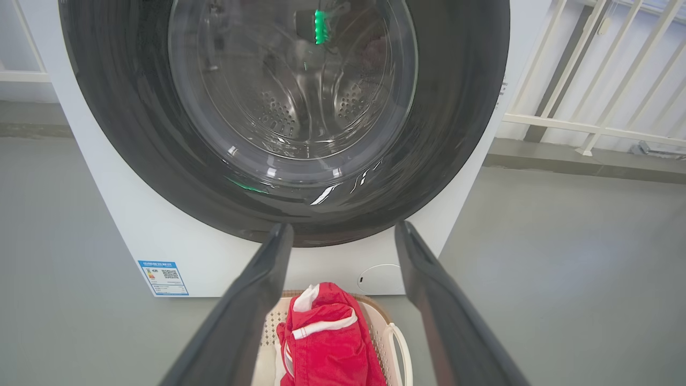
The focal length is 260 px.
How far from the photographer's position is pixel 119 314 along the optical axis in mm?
537

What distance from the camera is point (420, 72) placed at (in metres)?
0.32

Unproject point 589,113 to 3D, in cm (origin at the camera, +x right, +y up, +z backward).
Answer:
(133.8, 40.1, -135.9)

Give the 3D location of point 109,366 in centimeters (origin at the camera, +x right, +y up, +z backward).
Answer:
(-42.8, -33.0, -45.6)

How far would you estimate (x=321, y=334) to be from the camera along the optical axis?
0.41 meters

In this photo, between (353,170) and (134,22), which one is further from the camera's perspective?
(353,170)

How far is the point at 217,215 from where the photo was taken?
1.274 ft

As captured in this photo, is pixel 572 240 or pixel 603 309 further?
pixel 572 240

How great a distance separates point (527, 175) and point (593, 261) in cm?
57.4

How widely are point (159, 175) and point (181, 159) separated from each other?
1.49 inches

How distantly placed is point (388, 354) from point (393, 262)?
174 millimetres

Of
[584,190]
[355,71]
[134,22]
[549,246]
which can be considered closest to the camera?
[134,22]

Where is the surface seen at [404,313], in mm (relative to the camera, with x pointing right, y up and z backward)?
(144, -290, -595)

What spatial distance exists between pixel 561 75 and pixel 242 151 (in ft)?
5.28

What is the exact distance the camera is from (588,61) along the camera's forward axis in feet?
3.99

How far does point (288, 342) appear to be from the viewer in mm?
423

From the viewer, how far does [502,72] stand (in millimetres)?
306

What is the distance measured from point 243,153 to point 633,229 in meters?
1.41

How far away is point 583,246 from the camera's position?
0.85 meters

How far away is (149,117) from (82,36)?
9.8 cm

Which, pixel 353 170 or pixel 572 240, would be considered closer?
pixel 353 170

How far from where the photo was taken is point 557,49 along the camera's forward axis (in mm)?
1215

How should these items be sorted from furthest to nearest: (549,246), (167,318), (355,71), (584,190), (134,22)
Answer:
(584,190) > (549,246) > (167,318) > (355,71) > (134,22)
